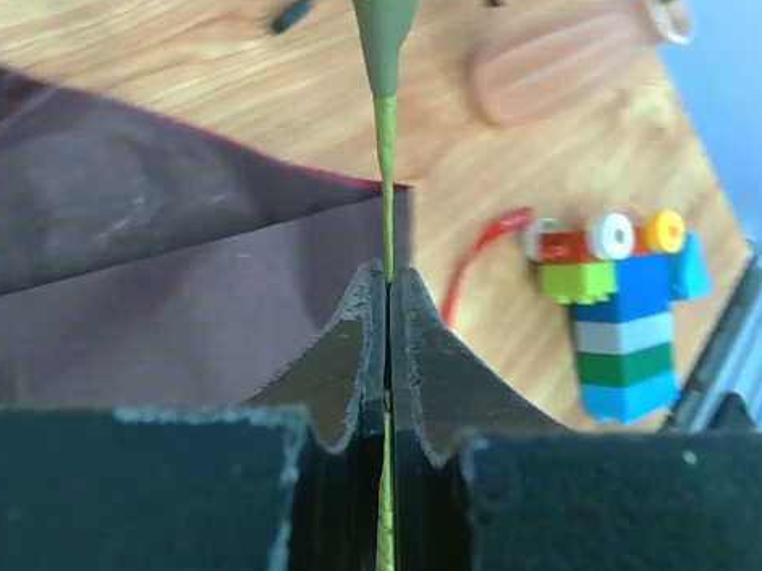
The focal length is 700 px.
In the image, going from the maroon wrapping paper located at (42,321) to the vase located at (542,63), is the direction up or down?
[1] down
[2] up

2

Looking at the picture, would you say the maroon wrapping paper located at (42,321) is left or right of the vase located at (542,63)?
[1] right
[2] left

2

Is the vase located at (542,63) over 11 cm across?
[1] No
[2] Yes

1

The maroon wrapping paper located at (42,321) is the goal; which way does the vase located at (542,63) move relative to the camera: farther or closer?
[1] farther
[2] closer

2

